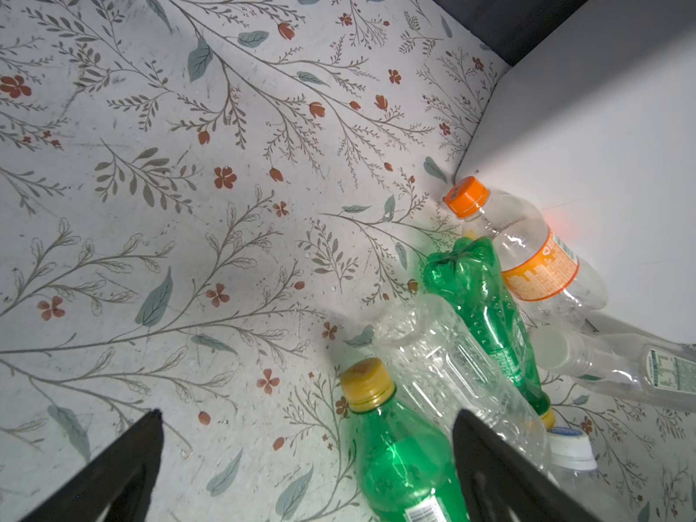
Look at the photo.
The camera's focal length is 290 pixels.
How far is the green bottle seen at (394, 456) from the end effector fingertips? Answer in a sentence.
The distance separating the green bottle seen at (394, 456) from the fingertips is 3.9 inches.
